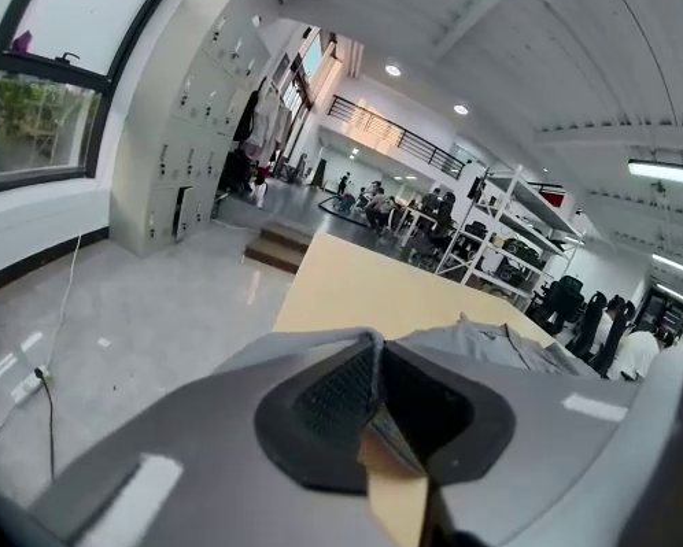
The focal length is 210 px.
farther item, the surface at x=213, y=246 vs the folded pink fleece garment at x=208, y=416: Not in frame.
farther from lens, the surface at x=251, y=303 or the surface at x=268, y=107: The surface at x=268, y=107.
viewer distance to the garment at x=487, y=337: 0.4m.
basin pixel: Not found.
